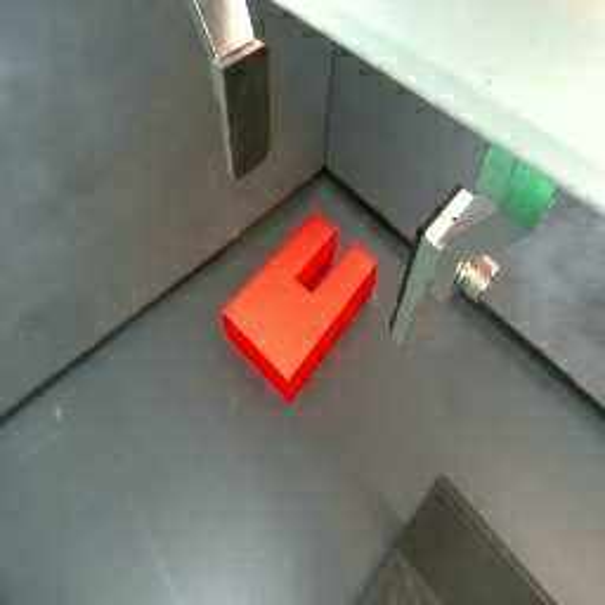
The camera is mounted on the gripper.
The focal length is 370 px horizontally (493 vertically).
Relative to the camera, the surface at x=53, y=152 sits at a depth of 243 millimeters.
Depth-wise, of the surface at x=213, y=145 and the surface at x=355, y=204, the nearer is the surface at x=213, y=145.
In this image, the depth of the surface at x=457, y=206 is roughly 110 millimeters.
The z-distance from the camera to the surface at x=433, y=492 is 191 millimeters.
